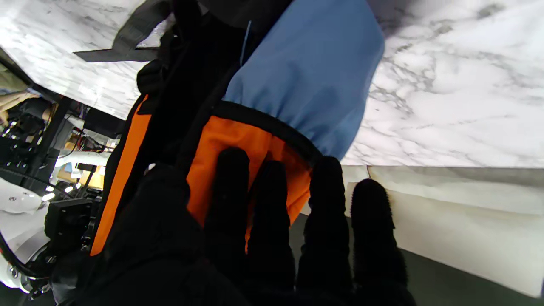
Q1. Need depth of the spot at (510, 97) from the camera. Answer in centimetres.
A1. approx. 20 cm

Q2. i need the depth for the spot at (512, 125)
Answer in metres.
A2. approx. 0.23 m

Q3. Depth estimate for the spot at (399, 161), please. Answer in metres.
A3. approx. 0.42 m

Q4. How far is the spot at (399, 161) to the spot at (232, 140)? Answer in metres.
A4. approx. 0.39 m

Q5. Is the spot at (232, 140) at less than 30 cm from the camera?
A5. yes

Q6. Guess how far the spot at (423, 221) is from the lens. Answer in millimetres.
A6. approx. 564 mm

